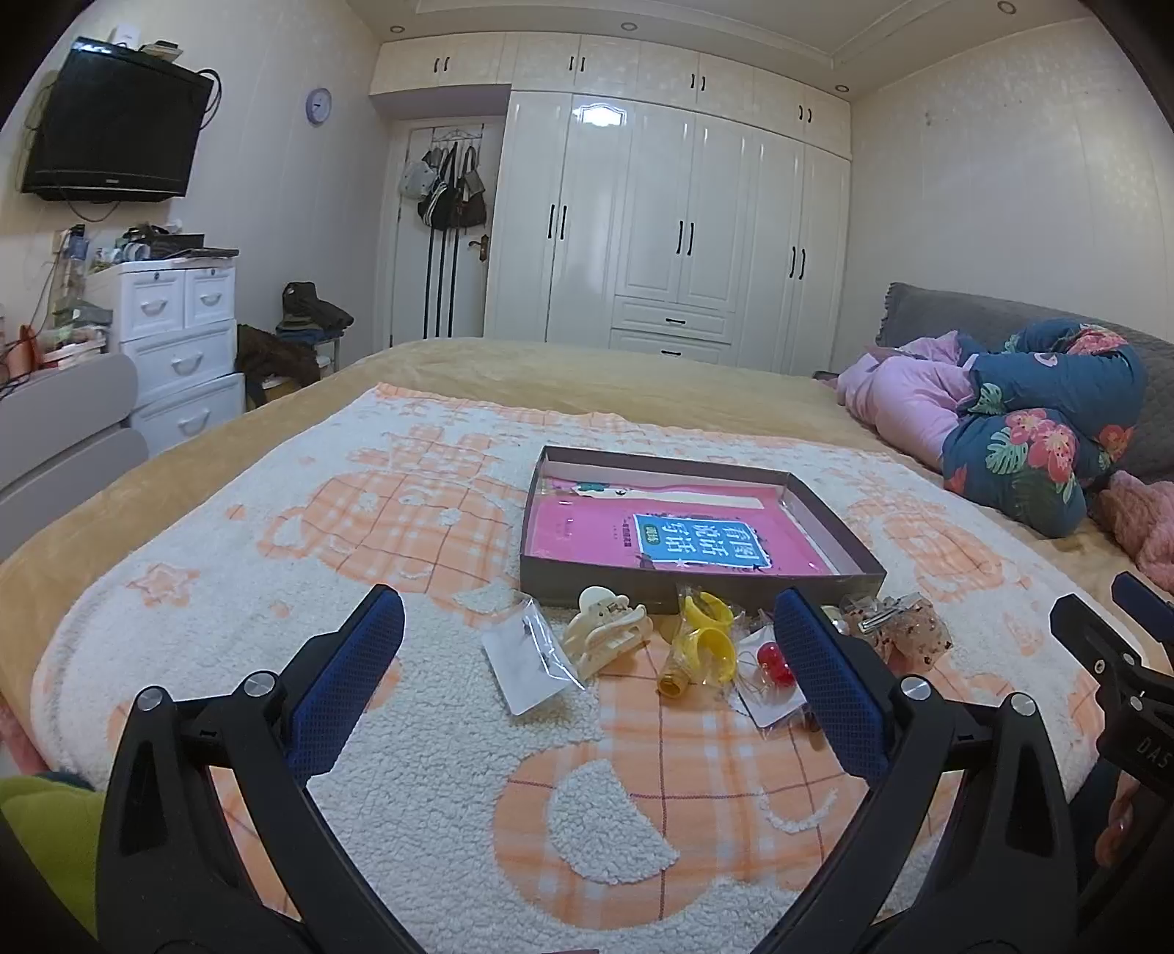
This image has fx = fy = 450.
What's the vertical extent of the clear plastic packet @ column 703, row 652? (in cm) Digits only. 2.8
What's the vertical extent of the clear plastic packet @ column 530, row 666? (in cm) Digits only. 2.5
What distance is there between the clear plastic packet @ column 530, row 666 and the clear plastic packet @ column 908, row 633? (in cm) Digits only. 22.5
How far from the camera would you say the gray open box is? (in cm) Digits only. 35.3
